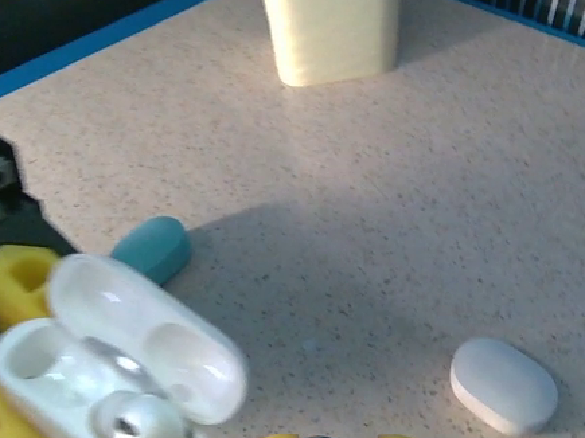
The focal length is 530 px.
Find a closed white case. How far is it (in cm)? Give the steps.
Position in the image: (504, 386)
Endpoints: (453, 354), (550, 417)
Apparent span = sqrt((550 - 453)**2 + (417 - 354)**2) = 116 px
Physical span ~ 5.9 cm
Distance = focal length * physical span / apparent span = 530 * 5.9 / 116 = 27.0 cm
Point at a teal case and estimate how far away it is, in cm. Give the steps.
Position in the image: (151, 249)
Endpoints: (136, 229), (178, 272)
Apparent span = sqrt((178 - 136)**2 + (272 - 229)**2) = 60 px
Physical span ~ 4.3 cm
Distance = focal length * physical span / apparent span = 530 * 4.3 / 60 = 38.0 cm
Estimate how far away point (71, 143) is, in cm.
49.0
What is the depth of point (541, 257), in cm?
36.6
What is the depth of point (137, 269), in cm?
35.5
